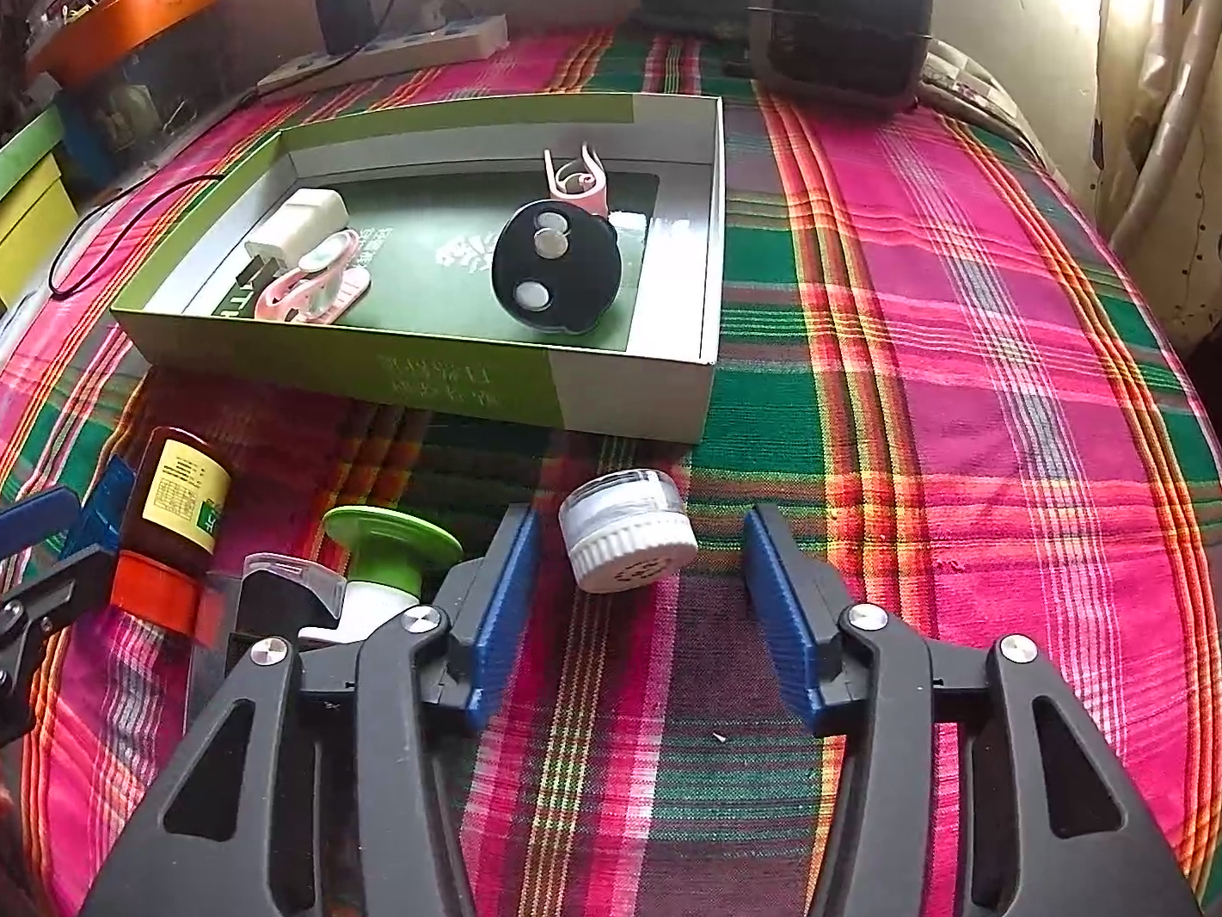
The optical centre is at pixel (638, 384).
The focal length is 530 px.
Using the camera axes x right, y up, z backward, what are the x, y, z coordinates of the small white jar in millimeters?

(-2, -29, -102)

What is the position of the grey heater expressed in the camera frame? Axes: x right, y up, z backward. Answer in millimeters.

(128, 231, -243)

